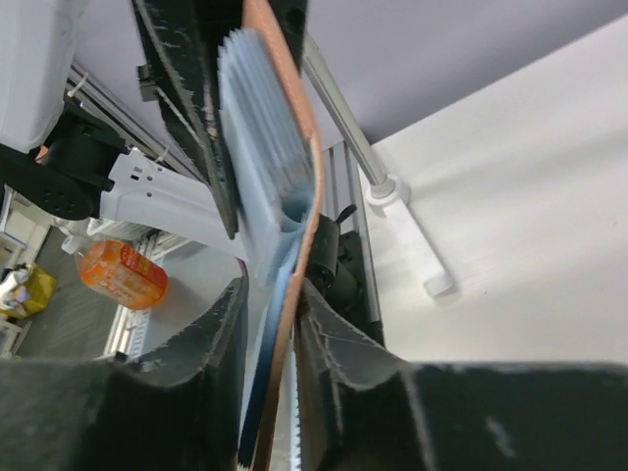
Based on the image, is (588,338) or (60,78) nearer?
(60,78)

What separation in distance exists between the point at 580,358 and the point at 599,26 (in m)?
0.478

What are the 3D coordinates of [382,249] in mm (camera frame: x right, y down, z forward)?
(90, 19, 584)

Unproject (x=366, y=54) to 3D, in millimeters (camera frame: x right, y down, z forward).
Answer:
(77, -272, 646)

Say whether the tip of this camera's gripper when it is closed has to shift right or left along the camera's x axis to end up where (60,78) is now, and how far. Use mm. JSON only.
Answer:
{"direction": "left", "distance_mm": 181}

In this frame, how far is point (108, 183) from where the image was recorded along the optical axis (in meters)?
0.389

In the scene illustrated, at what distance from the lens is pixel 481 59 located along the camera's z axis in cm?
65.1

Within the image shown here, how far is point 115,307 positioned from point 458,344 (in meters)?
2.502

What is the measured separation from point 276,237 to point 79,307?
316.1 centimetres

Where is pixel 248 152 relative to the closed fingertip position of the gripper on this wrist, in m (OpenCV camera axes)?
(-0.004, -0.043, -0.019)

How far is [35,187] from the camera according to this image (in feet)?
1.212

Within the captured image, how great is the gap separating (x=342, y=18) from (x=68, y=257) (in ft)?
11.880

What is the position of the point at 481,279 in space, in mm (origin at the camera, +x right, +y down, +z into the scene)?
(183, 48, 485)

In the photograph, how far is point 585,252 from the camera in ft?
1.452

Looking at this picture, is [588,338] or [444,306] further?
[444,306]

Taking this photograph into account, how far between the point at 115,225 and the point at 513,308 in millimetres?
824

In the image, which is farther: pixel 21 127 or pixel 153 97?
pixel 21 127

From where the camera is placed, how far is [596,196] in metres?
0.469

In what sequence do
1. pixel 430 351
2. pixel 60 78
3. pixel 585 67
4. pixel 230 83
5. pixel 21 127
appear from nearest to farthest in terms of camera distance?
1. pixel 230 83
2. pixel 60 78
3. pixel 21 127
4. pixel 430 351
5. pixel 585 67

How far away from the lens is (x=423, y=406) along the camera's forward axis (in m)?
0.033

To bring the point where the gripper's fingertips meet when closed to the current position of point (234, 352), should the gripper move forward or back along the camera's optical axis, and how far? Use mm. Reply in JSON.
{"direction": "back", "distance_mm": 68}

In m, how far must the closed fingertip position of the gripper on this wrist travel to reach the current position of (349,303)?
0.401

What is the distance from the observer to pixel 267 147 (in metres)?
0.127

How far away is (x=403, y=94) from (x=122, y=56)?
0.445 metres

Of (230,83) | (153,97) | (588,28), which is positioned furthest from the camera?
(588,28)

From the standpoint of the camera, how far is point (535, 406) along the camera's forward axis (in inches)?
1.33

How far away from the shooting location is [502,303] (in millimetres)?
458
